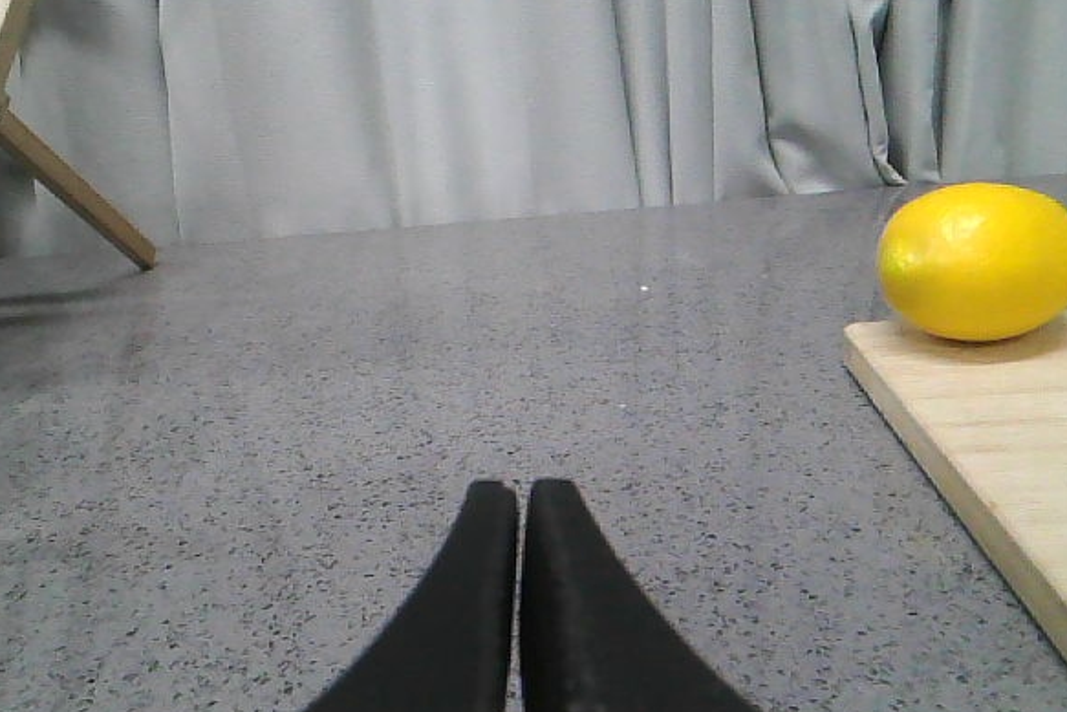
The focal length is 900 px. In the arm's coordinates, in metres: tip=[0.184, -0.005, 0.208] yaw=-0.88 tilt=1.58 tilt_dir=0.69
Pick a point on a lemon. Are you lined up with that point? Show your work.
Lemon: pixel (980, 260)
Where the gripper would land if it went straight down: below the picture
Offset right in the picture ~ 0.170 m
Offset up in the picture ~ 0.220 m
Picture right, in the arm's axes = (cos(yaw), sin(yaw)) = (cos(-0.88), sin(-0.88)) = (0.637, -0.771)
Picture up, in the arm's axes = (-sin(yaw), cos(yaw)) = (0.771, 0.637)
Move = offset right * picture right + offset up * picture up = 0.170 * (0.637, -0.771) + 0.220 * (0.771, 0.637) = (0.278, 0.009) m
Goal = tip + move = (0.184, -0.005) + (0.278, 0.009) = (0.462, 0.004) m
Distance to move = sqrt(0.278**2 + 0.009**2) = 0.278 m
Lined up (within 0.02 m)? 0.278 >= 0.02, so no
